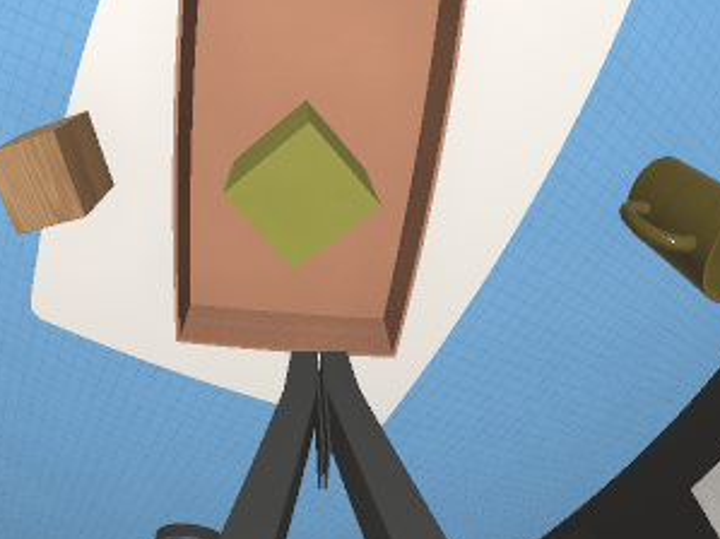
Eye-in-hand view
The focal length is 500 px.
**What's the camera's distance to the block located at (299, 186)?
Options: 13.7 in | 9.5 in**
9.5 in

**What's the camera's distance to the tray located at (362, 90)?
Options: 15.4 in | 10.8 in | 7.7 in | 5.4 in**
10.8 in

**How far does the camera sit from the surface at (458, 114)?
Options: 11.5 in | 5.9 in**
11.5 in

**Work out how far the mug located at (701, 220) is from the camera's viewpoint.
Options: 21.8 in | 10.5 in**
10.5 in

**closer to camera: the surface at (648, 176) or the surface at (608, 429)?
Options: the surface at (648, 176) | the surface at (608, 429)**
the surface at (648, 176)

